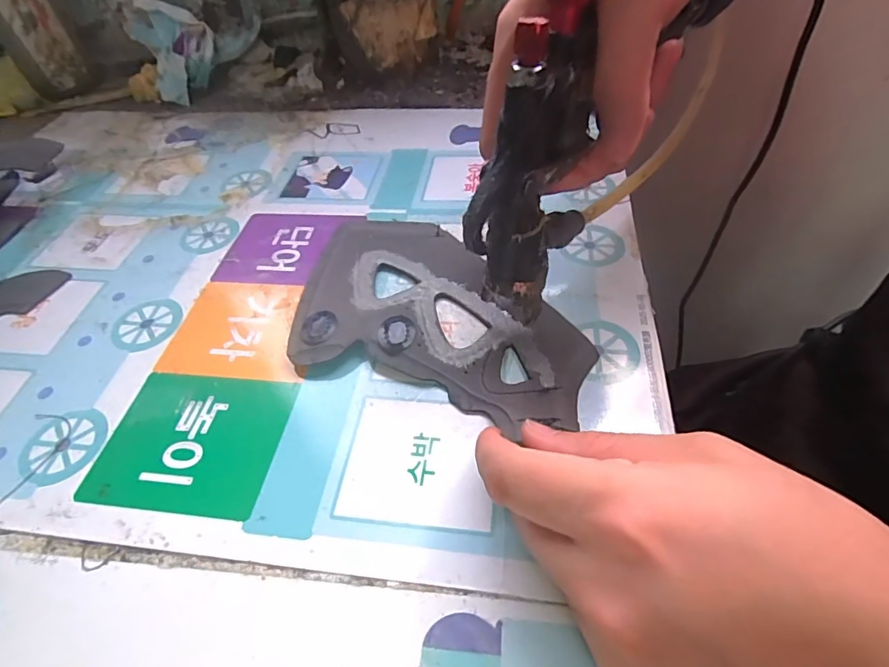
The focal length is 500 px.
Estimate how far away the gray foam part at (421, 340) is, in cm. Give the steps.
Endpoints: (312, 271), (595, 365)
Real span ≈ 16.8 cm
Apparent span = √((595 - 312)² + (365 - 271)²) = 298 px
Distance = focal length · real span / apparent span = 500 · 16.8 / 298 = 28.2 cm
